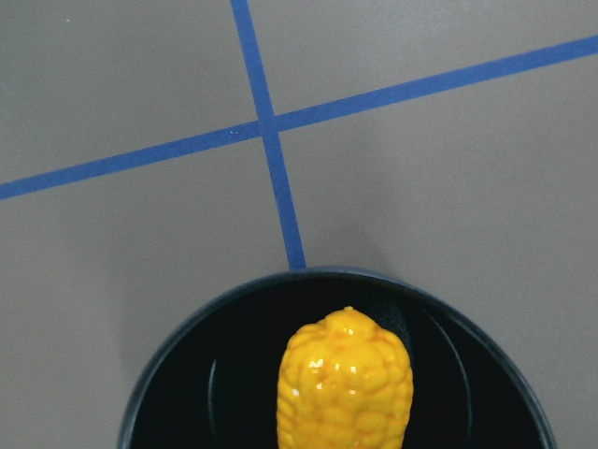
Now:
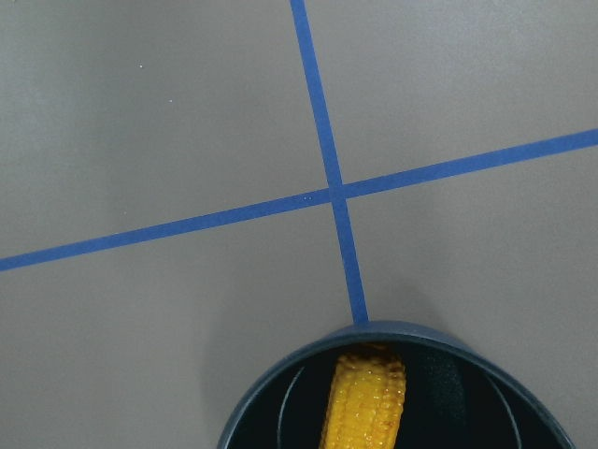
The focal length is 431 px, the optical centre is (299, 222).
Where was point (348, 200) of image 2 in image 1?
[280, 133]
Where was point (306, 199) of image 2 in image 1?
[234, 134]
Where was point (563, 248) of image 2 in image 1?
[513, 179]
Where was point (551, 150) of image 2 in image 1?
[501, 71]
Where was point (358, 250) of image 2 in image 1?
[293, 189]
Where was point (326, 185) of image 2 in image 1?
[255, 117]
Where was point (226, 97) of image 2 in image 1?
[136, 16]
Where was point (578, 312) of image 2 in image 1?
[528, 247]
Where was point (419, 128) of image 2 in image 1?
[358, 49]
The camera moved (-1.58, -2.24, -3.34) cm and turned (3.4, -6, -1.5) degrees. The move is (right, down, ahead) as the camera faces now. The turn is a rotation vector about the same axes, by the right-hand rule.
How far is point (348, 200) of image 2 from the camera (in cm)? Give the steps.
Same point in image 1: (280, 133)
Lens distortion: small
Corrected for the turn = (280, 133) rotated by (-3.4, 6, 1.5) degrees = (327, 159)
Parallax in y = 159 - 200 = -41 px
Pixels from centre = 159 - 222 = -63 px
Depth = (focal length * move down - pixels from centre * move ahead) / parallax = (431 * (-2.24) - (-63) * (-3.34)) / (-41) = (-965.44 - 210.42) / (-41) = -1175.86 / (-41) = 28.7 cm
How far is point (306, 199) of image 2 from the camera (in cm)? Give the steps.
Same point in image 1: (234, 134)
Lens distortion: small
Corrected for the turn = (234, 134) rotated by (-3.4, 6, 1.5) degrees = (282, 160)
Parallax in y = 160 - 199 = -39 px
Pixels from centre = 160 - 222 = -62 px
Depth = (focal length * move down - pixels from centre * move ahead) / parallax = (431 * (-2.24) - (-62) * (-3.34)) / (-39) = (-965.44 - 207.08) / (-39) = -1172.52 / (-39) = 30.1 cm
